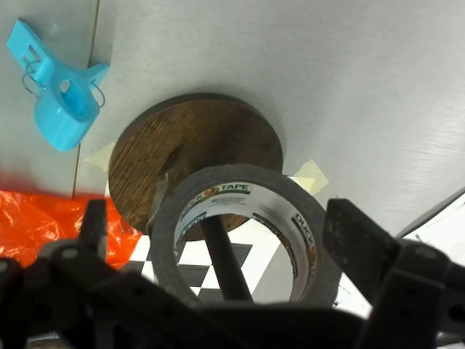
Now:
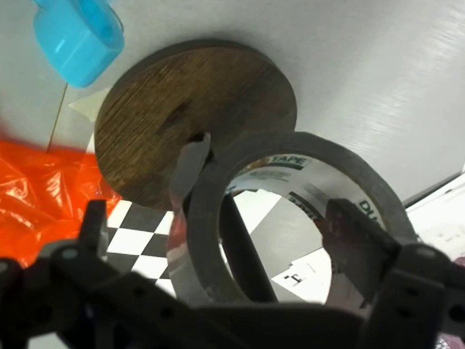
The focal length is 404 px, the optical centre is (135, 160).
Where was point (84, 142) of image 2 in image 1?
[101, 188]
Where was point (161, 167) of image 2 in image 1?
hidden
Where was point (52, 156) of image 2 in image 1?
[76, 202]
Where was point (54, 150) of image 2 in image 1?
[77, 197]
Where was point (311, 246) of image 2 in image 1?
hidden
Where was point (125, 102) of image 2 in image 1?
[128, 152]
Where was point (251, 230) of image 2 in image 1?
[272, 255]
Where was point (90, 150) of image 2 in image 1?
[107, 195]
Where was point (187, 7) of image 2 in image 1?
[166, 73]
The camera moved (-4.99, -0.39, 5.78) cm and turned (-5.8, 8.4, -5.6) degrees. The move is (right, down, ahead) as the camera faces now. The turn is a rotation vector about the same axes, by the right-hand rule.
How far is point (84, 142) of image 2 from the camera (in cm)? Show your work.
Match in image 1: (101, 188)
Lens distortion: small
Without the rotation = (101, 188) rotated by (5.8, -8.4, 5.6) degrees = (40, 141)
Shift in x = 40 - 84 = -44 px
Pixels from centre = 40 - 135 = -95 px
Depth = (focal length × move right - pixels from centre × move ahead) / shift = (404 × (-4.99) - (-95) × 5.78) / (-44) = (-2015.96 - (-549.1)) / (-44) = -1466.86 / (-44) = 33.3 cm
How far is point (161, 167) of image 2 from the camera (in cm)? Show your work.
Match in image 1: hidden, so can't triangulate
Depth ≈ 35.4 cm
